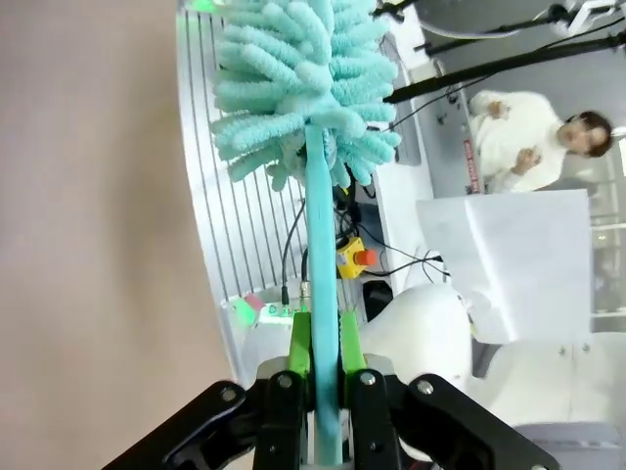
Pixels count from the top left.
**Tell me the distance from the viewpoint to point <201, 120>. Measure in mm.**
Close to 609 millimeters.

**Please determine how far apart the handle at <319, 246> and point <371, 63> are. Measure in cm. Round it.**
9 centimeters or so.

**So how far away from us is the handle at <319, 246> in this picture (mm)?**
About 131 millimeters.

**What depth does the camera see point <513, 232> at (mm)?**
Looks like 640 millimeters.

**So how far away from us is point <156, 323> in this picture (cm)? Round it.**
Estimated at 38 centimeters.

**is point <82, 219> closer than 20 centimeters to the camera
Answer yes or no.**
No.

